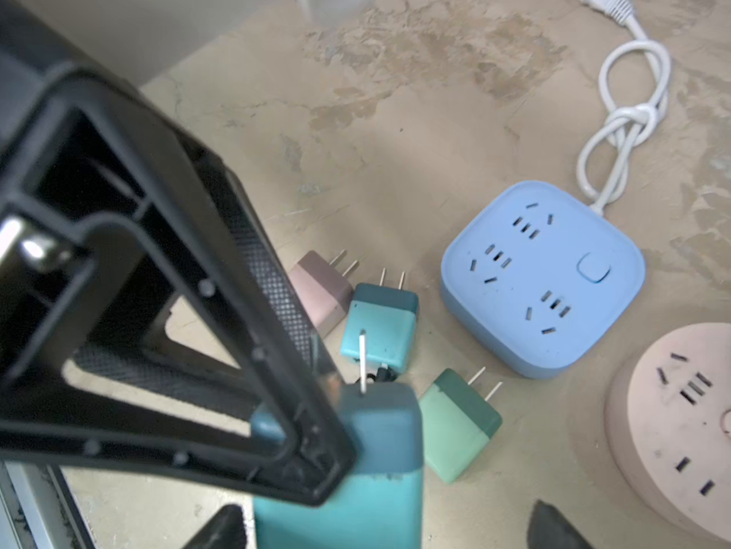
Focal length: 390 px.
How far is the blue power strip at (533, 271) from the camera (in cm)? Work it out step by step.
True size ≈ 9.6 cm
Edge pixels: (474, 219), (604, 333)
Size in the image = √((604 - 474)² + (333 - 219)²) = 173 px
Distance from the camera = focal length × true size / size in the image = 390 × 9.6 / 173 = 21.6 cm
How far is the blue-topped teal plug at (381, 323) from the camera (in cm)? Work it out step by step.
True size ≈ 4.6 cm
Edge pixels: (372, 365), (390, 287)
Size in the image = √((390 - 372)² + (365 - 287)²) = 80 px
Distance from the camera = focal length × true size / size in the image = 390 × 4.6 / 80 = 22.4 cm
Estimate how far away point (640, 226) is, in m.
0.261
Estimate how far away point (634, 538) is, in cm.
20.3
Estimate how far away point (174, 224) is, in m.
0.065
